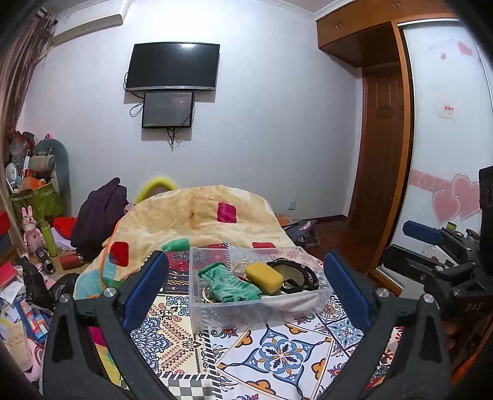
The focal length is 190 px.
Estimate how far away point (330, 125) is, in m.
1.818
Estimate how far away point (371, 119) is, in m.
1.715
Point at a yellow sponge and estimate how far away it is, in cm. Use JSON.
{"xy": [263, 275], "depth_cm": 29.6}
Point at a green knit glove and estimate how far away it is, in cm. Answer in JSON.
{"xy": [230, 284], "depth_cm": 29.5}
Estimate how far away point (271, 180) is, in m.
1.779
